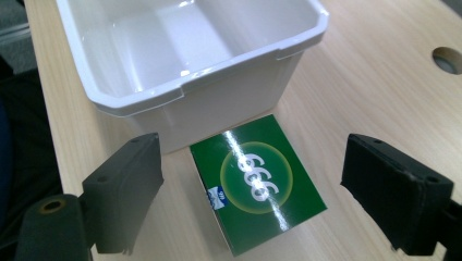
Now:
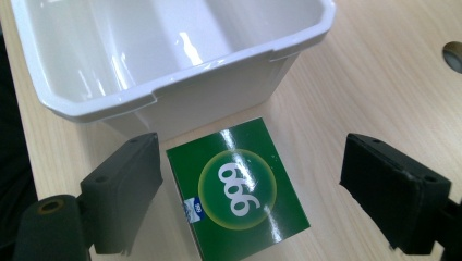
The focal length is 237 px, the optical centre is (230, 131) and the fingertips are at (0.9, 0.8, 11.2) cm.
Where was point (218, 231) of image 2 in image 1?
[241, 215]
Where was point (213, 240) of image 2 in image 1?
[236, 223]
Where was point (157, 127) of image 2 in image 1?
[178, 129]
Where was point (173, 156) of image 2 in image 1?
[196, 150]
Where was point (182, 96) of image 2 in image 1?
[203, 94]
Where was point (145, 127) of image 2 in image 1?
[168, 128]
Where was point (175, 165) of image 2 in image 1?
[198, 158]
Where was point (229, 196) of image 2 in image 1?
[249, 183]
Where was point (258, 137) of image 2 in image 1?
[272, 131]
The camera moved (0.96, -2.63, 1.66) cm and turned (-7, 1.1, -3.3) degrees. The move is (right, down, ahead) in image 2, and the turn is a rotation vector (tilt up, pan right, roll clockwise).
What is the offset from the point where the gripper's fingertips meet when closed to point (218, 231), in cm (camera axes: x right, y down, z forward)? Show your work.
In image 1: (241, 215)
Lens distortion: small
With the camera's turn undone = (241, 215) rotated by (7, -1.1, 3.3) degrees = (232, 184)
Parallax in y = 184 − 231 = -47 px
Pixels from centre = 184 − 131 = 53 px
Depth = (focal length × move down − pixels from centre × move ahead) / parallax = (237 × (-2.63) − 53 × 1.66) / (-47) = (-623.31 − 87.98) / (-47) = -711.29 / (-47) = 15.1 cm
Right of the camera = (x − centre x) × depth / focal length = (218 − 230) × 15.1 / 237 = -0.8 cm
Down from the camera = (y − centre y) × depth / focal length = (231 − 131) × 15.1 / 237 = 6.4 cm
From the fingertips = (right, down, depth) − fingertips = (-0.8, 6.4, 15.1) − (0.9, 0.8, 11.2) = (-1.7, 5.6, 3.9) cm
Is that point where the fingertips would close? no
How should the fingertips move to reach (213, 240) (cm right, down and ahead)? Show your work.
In image 1: (236, 223)
Lens distortion: small
With the camera's turn undone = (236, 223) rotated by (7, -1.1, 3.3) degrees = (227, 191)
Parallax in y = 191 − 240 = -49 px
Pixels from centre = 191 − 131 = 60 px
Depth = (focal length × move down − pixels from centre × move ahead) / parallax = (237 × (-2.63) − 60 × 1.66) / (-49) = (-623.31 − 99.6) / (-49) = -722.91 / (-49) = 14.8 cm
Right of the camera = (x − centre x) × depth / focal length = (213 − 230) × 14.8 / 237 = -1.1 cm
Down from the camera = (y − centre y) × depth / focal length = (240 − 131) × 14.8 / 237 = 6.8 cm
From the fingertips = (right, down, depth) − fingertips = (-1.1, 6.8, 14.8) − (0.9, 0.8, 11.2) = (-2.0, 6.0, 3.6) cm
Is that point where the fingertips would close? no
